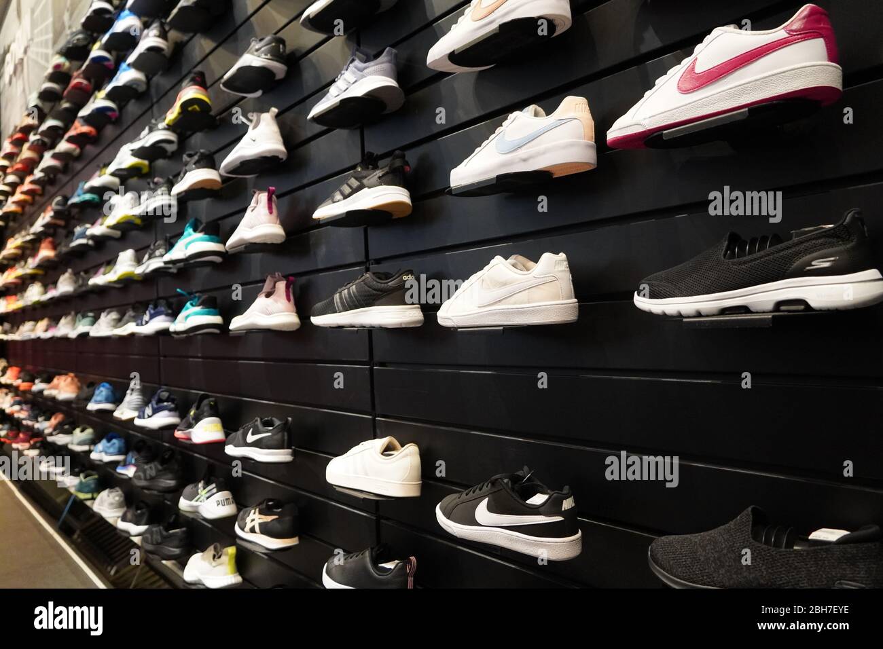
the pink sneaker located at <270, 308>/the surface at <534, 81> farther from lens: the pink sneaker located at <270, 308>
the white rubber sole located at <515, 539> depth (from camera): 93.4cm
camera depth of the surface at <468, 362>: 116.2cm
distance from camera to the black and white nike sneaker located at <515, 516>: 93.6cm
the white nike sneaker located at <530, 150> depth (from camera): 93.4cm
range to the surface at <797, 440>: 82.0cm
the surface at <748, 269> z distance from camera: 73.1cm
